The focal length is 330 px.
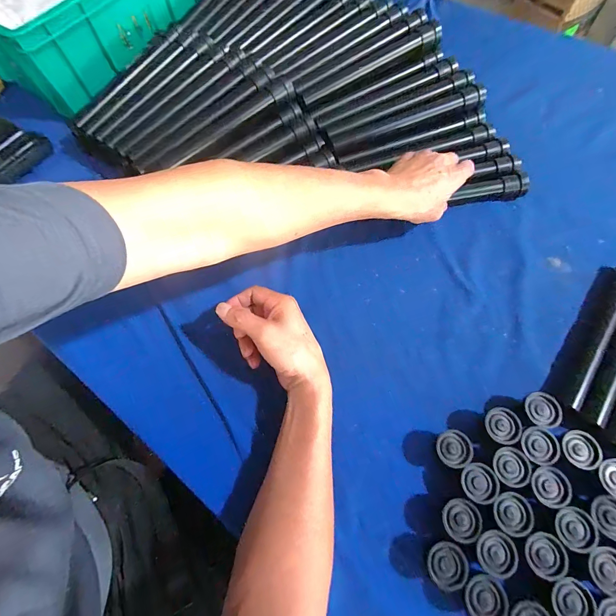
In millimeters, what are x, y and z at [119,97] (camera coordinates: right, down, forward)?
(-299, -336, 535)

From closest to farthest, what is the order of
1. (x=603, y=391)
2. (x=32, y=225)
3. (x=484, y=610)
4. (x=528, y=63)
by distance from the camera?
(x=32, y=225), (x=484, y=610), (x=603, y=391), (x=528, y=63)

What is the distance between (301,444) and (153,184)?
0.258m

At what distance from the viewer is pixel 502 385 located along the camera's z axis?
0.374 m

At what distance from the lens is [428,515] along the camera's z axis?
32.8cm

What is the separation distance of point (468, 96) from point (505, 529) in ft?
1.847

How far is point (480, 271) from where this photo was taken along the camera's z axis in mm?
432

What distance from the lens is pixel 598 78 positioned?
550 mm

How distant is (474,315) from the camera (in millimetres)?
412

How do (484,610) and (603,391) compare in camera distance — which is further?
(603,391)

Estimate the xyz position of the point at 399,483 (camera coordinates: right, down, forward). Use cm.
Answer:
(9.7, 18.6, 34.5)

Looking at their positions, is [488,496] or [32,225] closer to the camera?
[32,225]

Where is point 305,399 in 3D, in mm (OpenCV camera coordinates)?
(-2, 93, 333)

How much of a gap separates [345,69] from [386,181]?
279mm

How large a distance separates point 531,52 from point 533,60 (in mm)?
25

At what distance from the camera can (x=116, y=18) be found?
564 millimetres

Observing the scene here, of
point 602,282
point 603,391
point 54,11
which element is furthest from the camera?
point 54,11

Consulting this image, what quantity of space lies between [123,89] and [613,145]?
0.785 metres

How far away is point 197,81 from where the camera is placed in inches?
20.48

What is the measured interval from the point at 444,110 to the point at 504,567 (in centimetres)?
57.5

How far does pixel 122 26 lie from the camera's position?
0.579 meters

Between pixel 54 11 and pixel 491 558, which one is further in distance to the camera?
pixel 54 11

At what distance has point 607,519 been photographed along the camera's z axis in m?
0.286
